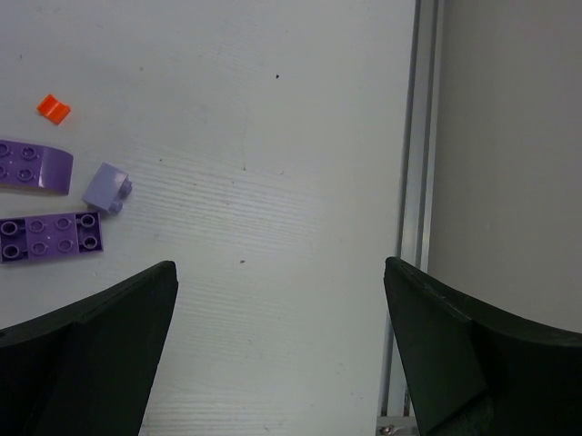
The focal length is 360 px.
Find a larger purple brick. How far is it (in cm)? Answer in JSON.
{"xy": [29, 165], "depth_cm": 25.4}
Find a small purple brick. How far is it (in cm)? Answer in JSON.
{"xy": [110, 186], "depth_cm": 26.2}
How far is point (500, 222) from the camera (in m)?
0.375
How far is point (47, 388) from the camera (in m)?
0.071
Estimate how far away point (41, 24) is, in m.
0.286
